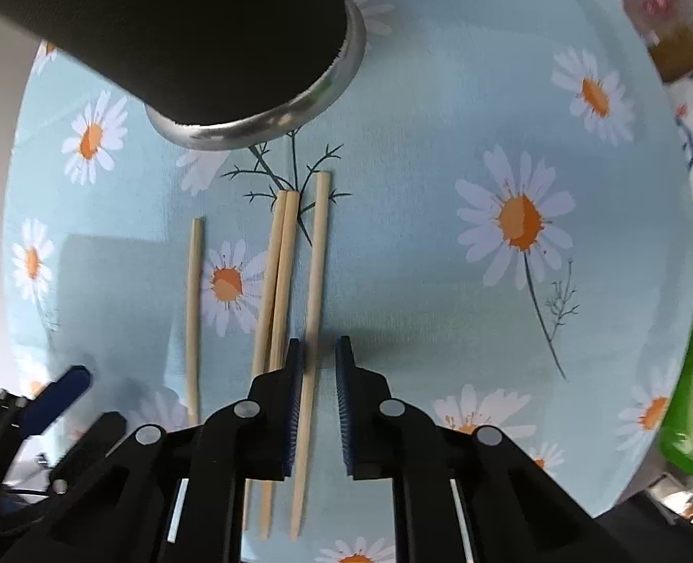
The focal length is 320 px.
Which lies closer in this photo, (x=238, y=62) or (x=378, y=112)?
(x=238, y=62)

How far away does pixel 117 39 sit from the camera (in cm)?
4.7

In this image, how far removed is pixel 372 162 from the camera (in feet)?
0.408

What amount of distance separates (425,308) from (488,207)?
51mm

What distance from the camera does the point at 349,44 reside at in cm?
11.2

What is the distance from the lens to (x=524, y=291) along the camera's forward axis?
125mm

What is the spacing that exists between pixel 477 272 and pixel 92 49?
157mm

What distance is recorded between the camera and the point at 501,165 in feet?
0.397

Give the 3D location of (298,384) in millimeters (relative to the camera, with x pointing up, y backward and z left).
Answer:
(-36, -105, 16)

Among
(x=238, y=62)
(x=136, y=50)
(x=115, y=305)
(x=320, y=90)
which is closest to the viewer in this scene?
(x=136, y=50)

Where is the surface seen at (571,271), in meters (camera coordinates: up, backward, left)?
(0.003, -0.122, -0.107)

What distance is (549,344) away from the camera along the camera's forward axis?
126 millimetres

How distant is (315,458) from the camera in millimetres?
136

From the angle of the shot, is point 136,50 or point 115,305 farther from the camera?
point 115,305

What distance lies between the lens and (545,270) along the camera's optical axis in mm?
123

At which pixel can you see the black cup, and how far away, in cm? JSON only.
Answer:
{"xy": [196, 15], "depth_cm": 5.1}

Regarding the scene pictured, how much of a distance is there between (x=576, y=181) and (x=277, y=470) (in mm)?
166

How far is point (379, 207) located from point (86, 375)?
17.8 centimetres
